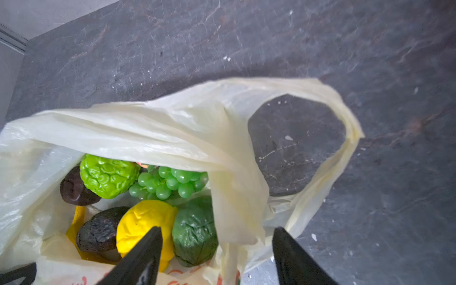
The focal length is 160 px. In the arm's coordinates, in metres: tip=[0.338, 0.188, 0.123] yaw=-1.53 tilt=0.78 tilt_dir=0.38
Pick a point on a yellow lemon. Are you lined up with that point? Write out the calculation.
Yellow lemon: pixel (152, 213)
Going straight down, the gripper lands at: (223, 228)
Error right in the picture ~ -0.096 m
Error up in the picture ~ 0.000 m
Picture right, in the arm's axes = (cos(yaw), sin(yaw)) = (cos(-1.53), sin(-1.53)) = (0.041, -0.999)
Picture up, in the arm's axes = (-sin(yaw), cos(yaw)) = (0.999, 0.041)
Move = error right * picture right + error up * picture up = -0.096 * (0.041, -0.999) + 0.000 * (0.999, 0.041) = (-0.004, 0.096) m
Target = tip + move = (0.338, 0.188) + (-0.004, 0.096) = (0.334, 0.284) m
Length of the move = sqrt((-0.004)**2 + 0.096**2) = 0.096 m
Lined up (within 0.02 m)? 0.096 >= 0.02, so no
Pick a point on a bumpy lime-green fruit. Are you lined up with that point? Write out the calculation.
Bumpy lime-green fruit: pixel (108, 176)
Going straight down, the gripper lands at: (223, 228)
Error right in the picture ~ -0.169 m
Error up in the picture ~ 0.040 m
Picture right, in the arm's axes = (cos(yaw), sin(yaw)) = (cos(-1.53), sin(-1.53)) = (0.041, -0.999)
Picture up, in the arm's axes = (-sin(yaw), cos(yaw)) = (0.999, 0.041)
Move = error right * picture right + error up * picture up = -0.169 * (0.041, -0.999) + 0.040 * (0.999, 0.041) = (0.033, 0.170) m
Target = tip + move = (0.338, 0.188) + (0.033, 0.170) = (0.371, 0.358) m
Length of the move = sqrt(0.033**2 + 0.170**2) = 0.173 m
Lined up (within 0.02 m)? 0.173 >= 0.02, so no
